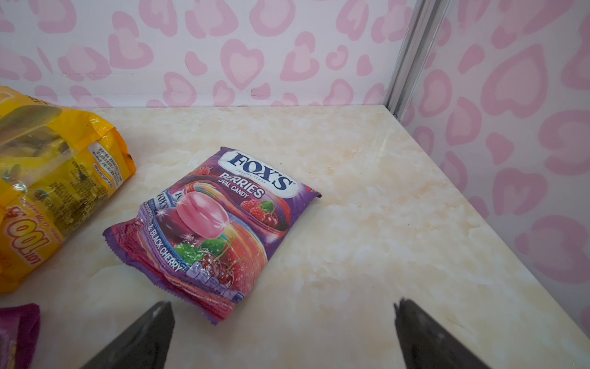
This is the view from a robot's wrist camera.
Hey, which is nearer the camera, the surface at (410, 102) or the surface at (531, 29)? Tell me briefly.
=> That would be the surface at (531, 29).
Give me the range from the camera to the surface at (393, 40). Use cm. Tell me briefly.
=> About 40.8 cm.
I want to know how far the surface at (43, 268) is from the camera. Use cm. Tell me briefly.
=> The depth is 17.9 cm.
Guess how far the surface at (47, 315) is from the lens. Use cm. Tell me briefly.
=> I'd say 15.7 cm.
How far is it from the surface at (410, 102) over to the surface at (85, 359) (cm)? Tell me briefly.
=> Approximately 53.4 cm.
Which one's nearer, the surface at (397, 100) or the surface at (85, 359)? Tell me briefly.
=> The surface at (85, 359), by the look of it.
